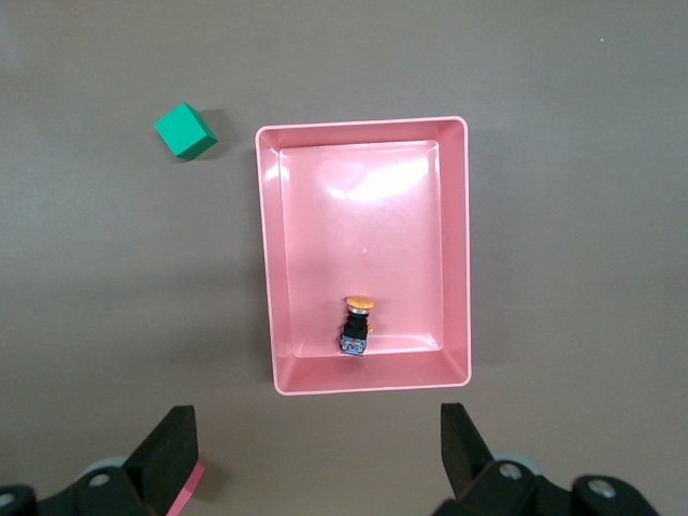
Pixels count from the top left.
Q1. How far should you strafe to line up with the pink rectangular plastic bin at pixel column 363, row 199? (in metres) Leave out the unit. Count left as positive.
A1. -0.039

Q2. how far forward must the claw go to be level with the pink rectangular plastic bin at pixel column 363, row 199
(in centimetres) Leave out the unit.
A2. 43.1

